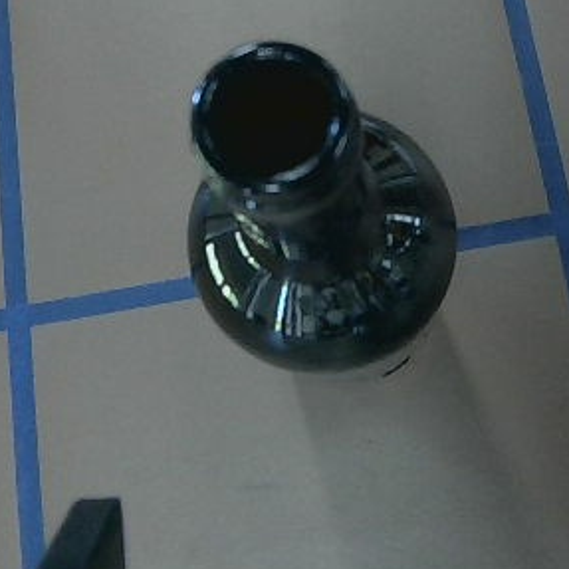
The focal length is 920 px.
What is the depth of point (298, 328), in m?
0.23
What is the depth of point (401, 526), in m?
0.37
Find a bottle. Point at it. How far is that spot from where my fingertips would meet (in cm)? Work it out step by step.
Where the fingertips would meet: at (397, 516), depth ≈ 16.0 cm
Bottle: at (324, 228), depth ≈ 17.8 cm
Ahead = object depth − fingertip depth = 17.8 − 16.0 = 1.8 cm
Right of the fingertips ≈ -1.3 cm
Down from the fingertips ≈ -4.9 cm
Straight-line distance = √(ahead² + right² + down²) = √(1.8² + (-1.3)² + (-4.9)²) = 5.4 cm
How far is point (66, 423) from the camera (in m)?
0.39
